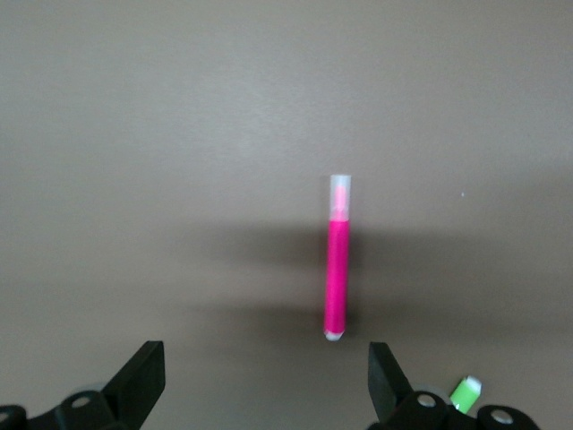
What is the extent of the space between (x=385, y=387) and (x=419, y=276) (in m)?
0.18

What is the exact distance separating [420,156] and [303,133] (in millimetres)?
93

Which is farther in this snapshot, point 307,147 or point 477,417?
point 307,147

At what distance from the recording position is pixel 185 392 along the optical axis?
0.987 ft

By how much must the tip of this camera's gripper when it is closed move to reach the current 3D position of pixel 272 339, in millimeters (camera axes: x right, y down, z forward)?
(-4, 40, 129)

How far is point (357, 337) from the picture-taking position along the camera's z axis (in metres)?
0.29

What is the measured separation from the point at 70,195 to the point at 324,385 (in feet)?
0.87

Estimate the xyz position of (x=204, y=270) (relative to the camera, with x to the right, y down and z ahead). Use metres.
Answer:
(-0.070, 0.043, 0.287)

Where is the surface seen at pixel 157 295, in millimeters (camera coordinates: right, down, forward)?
(-111, 64, 290)

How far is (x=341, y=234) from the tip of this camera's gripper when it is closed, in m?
0.13

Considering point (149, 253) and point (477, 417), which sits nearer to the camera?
point (477, 417)

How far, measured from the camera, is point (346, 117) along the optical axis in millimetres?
269

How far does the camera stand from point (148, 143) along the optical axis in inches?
10.81

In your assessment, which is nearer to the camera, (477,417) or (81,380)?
(477,417)

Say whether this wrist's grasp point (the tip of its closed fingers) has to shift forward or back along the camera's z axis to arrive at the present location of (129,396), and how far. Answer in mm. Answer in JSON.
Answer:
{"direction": "back", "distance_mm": 46}

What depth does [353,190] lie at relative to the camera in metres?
0.28

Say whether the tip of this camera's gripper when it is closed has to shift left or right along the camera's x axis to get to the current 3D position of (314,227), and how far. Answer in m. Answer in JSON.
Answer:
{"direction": "right", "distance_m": 0.031}

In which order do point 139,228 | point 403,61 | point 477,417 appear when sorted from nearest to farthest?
point 477,417
point 403,61
point 139,228

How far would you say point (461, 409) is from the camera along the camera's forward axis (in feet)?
0.93

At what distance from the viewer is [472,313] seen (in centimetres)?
28.7

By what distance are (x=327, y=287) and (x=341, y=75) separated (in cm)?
16.7

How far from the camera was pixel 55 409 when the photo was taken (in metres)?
0.10

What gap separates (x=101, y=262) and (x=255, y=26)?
226 mm

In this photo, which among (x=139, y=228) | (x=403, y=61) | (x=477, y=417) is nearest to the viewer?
(x=477, y=417)

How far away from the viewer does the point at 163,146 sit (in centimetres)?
27.5

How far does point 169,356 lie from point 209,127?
0.20 metres

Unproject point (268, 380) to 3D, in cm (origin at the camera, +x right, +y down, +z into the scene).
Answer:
(-1.8, 13.9, 29.8)
